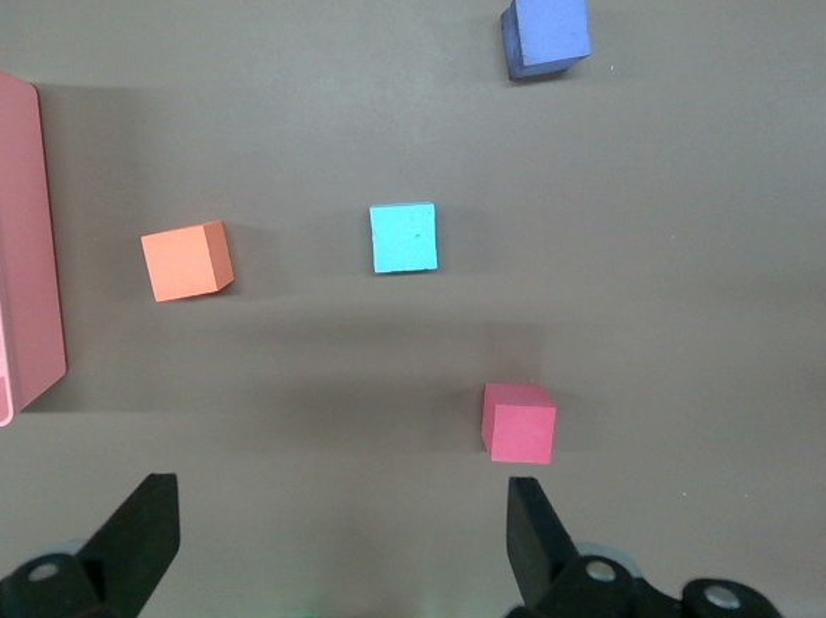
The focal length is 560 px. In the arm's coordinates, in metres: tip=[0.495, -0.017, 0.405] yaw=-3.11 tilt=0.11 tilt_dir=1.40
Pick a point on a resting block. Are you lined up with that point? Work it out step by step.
Resting block: pixel (544, 23)
Going straight down, the gripper lands at: (378, 270)
Offset right in the picture ≈ 0.146 m
Offset up in the picture ≈ 0.210 m
Picture right, in the arm's axes = (cos(yaw), sin(yaw)) = (cos(-3.11), sin(-3.11)) = (-1.000, -0.032)
Picture up, in the arm's axes = (-sin(yaw), cos(yaw)) = (0.032, -1.000)
Move = offset right · picture right + offset up · picture up = 0.146 · (-1.000, -0.032) + 0.210 · (0.032, -1.000) = (-0.139, -0.215) m
Target = tip + move = (0.495, -0.017) + (-0.139, -0.215) = (0.356, -0.232) m
Distance to move = √((-0.139)² + (-0.215)²) = 0.256 m
Lined up (within 0.02 m)? 0.256 ≥ 0.02, so no
